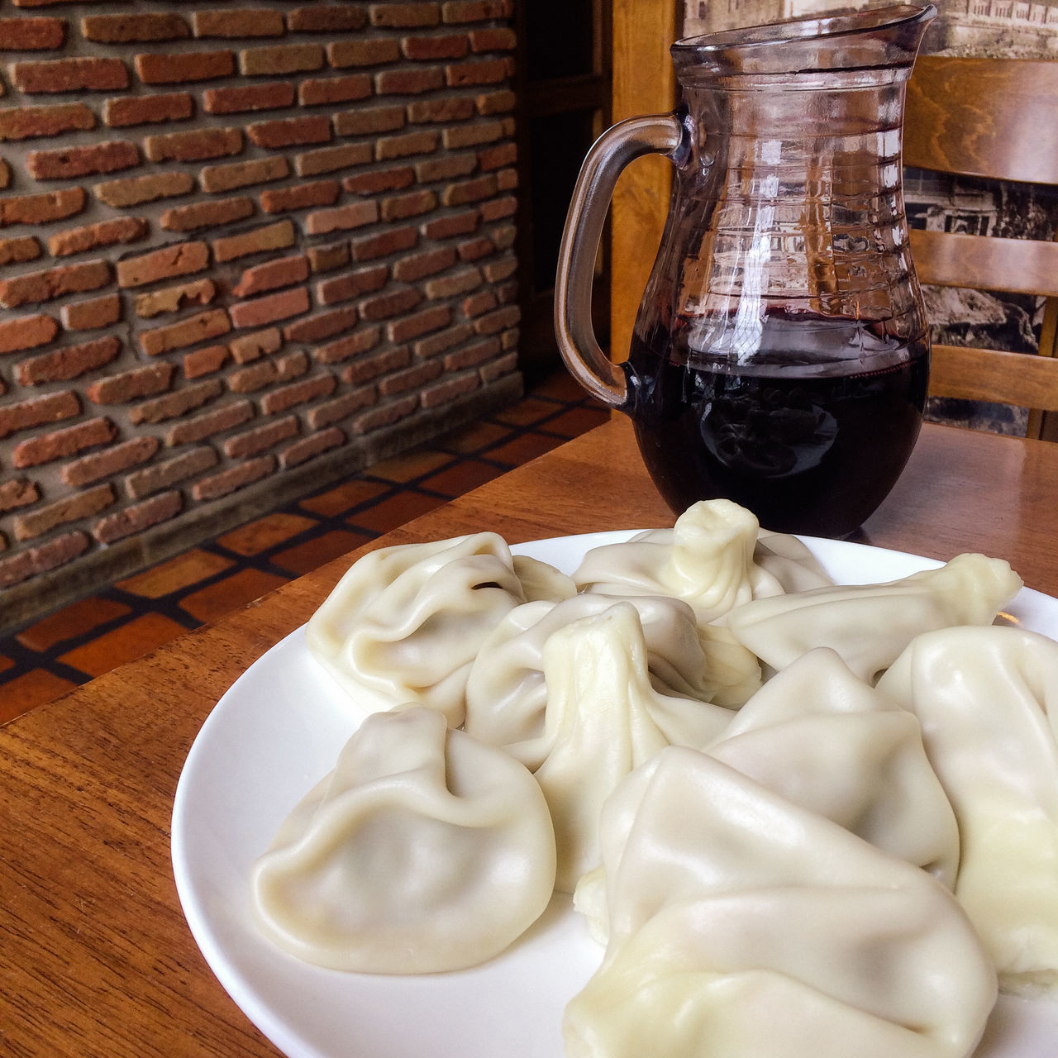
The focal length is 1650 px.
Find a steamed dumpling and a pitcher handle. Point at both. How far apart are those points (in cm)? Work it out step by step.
Steamed dumpling: at (408, 854), depth: about 47.2 cm
Pitcher handle: at (588, 239), depth: about 64.4 cm
Gap in the image plane: about 21.4 cm
Depth gap = 64.4 - 47.2 = 17.2 cm
Distance = sqrt(gap in the image plane^2 + depth gap^2) = sqrt(21.4^2 + 17.2^2) = 27.5 cm
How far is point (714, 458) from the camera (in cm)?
62.2
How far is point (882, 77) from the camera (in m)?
0.582
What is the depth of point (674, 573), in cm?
57.6
